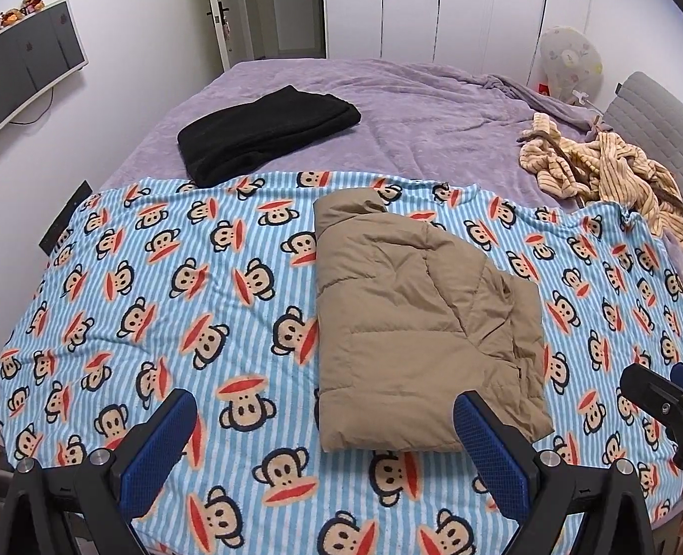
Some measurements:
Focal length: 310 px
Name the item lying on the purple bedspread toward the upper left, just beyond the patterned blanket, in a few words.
a folded black garment

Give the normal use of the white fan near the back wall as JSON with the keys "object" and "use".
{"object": "fan", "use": "blowing air to cool people or a room"}

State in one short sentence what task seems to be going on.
A robot is folding clothes on a bed.

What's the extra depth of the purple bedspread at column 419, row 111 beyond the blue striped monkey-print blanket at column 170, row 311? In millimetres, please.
428 mm

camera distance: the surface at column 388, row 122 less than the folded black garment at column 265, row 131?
no

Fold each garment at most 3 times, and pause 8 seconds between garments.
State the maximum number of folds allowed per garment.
3 folds

